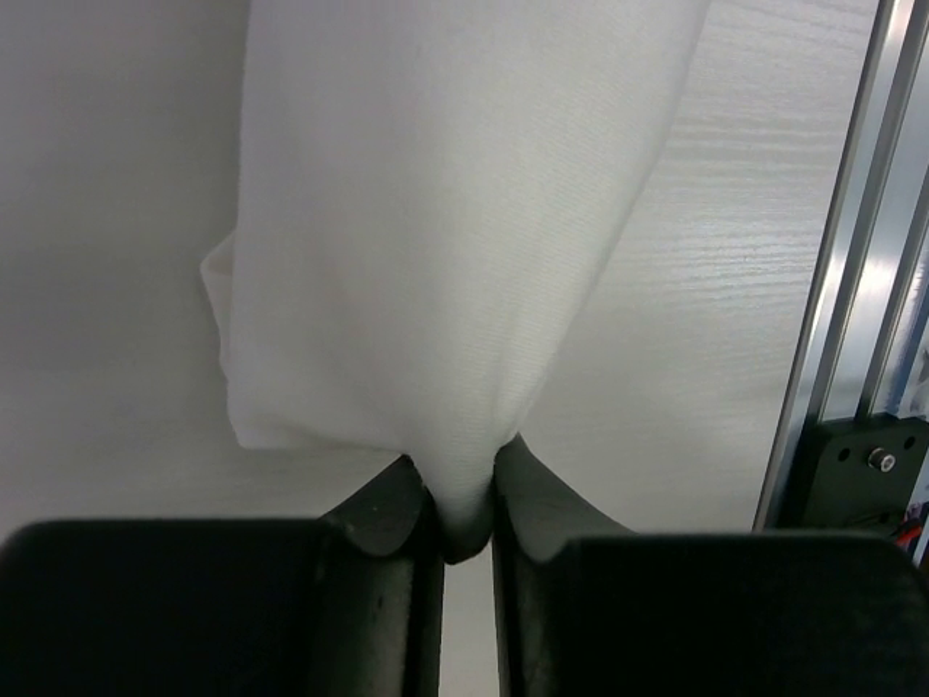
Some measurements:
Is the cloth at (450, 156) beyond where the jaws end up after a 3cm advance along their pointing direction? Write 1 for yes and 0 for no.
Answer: 0
